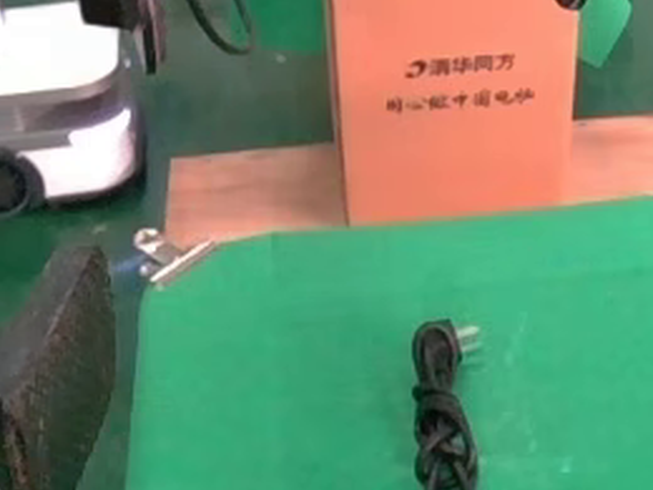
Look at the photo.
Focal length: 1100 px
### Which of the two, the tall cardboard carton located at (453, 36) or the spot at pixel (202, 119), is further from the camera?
The spot at pixel (202, 119) is deeper.

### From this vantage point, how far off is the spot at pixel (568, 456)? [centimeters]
76.3 cm or so.

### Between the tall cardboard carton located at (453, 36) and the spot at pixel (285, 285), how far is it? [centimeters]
roughly 93.3 cm

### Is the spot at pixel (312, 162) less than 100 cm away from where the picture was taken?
no

